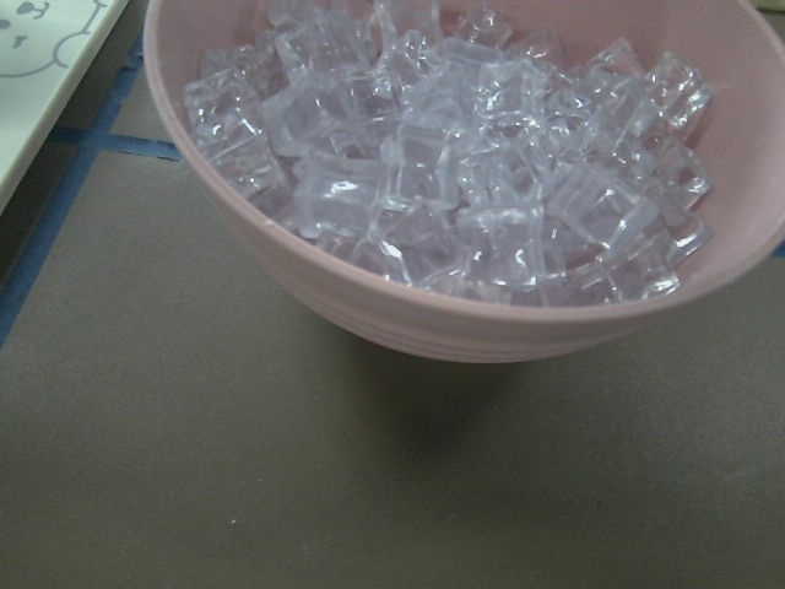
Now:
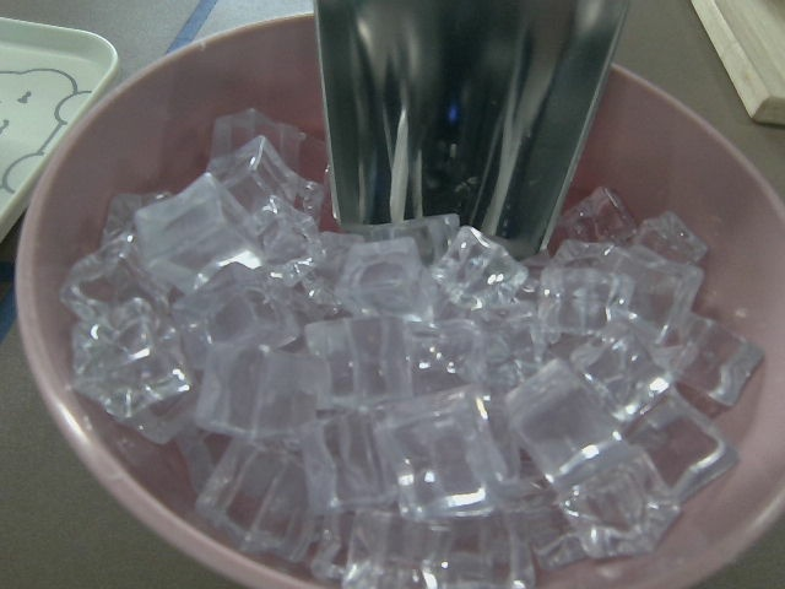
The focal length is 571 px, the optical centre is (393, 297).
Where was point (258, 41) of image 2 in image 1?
out of view
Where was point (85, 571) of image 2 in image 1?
[183, 368]
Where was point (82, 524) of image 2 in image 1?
[175, 333]
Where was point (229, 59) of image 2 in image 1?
out of view
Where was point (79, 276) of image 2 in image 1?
[184, 89]
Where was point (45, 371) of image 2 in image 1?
[187, 140]
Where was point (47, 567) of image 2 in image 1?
[150, 365]
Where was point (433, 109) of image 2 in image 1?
out of view
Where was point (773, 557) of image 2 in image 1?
[758, 356]
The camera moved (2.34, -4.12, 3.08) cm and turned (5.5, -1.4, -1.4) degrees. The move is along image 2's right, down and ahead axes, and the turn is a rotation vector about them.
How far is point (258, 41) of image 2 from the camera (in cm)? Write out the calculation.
In image 1: out of view, so can't triangulate
Depth by eye ≈ 19.3 cm
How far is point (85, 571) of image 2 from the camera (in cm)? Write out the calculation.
In image 1: (183, 368)
Lens distortion: small
With the camera's turn undone = (183, 368) rotated by (-5.5, 1.4, 1.4) degrees = (193, 419)
Shift in y = 419 - 571 = -152 px
Pixels from centre = 419 - 297 = 122 px
Depth = (focal length * move down - pixels from centre * move ahead) / shift = (571 * (-4.12) - 122 * 3.08) / (-152) = (-2352.52 - 375.76) / (-152) = -2728.28 / (-152) = 17.9 cm
